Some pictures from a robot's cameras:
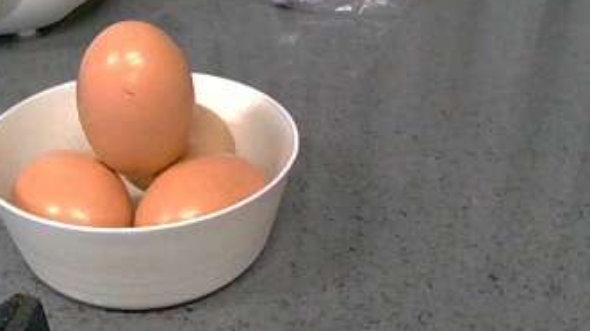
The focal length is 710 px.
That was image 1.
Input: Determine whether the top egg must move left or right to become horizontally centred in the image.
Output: Right.
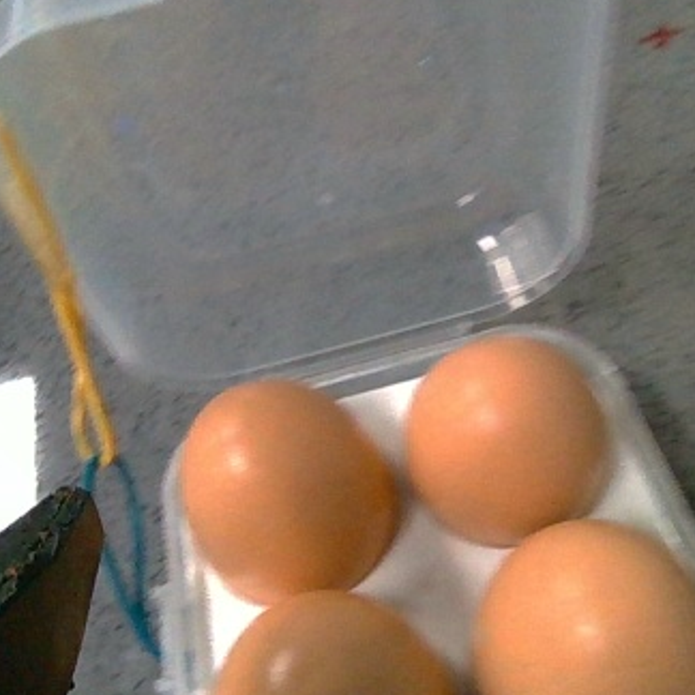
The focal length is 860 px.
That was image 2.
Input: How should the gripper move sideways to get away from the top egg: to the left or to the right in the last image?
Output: Left.
